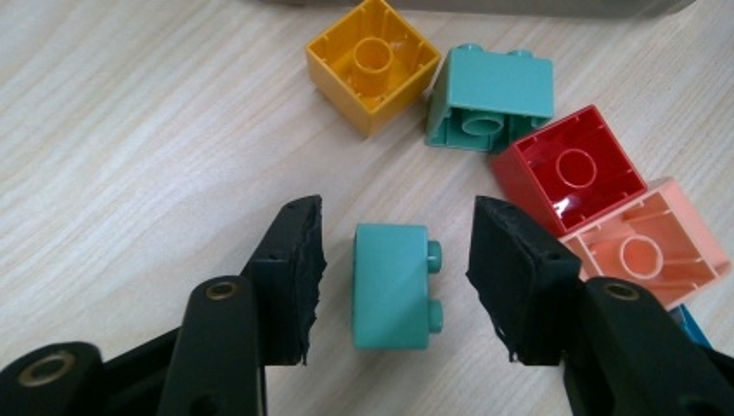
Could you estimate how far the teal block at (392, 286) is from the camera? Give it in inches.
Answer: 4.4 in.
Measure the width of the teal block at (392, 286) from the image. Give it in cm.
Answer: Just about 2.2 cm.
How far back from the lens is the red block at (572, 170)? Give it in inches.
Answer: Close to 4.8 in.
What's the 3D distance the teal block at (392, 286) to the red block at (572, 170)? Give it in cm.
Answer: Somewhere around 7.0 cm.
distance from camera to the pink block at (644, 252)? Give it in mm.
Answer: About 114 mm.
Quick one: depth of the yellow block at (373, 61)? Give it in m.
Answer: Around 0.128 m.
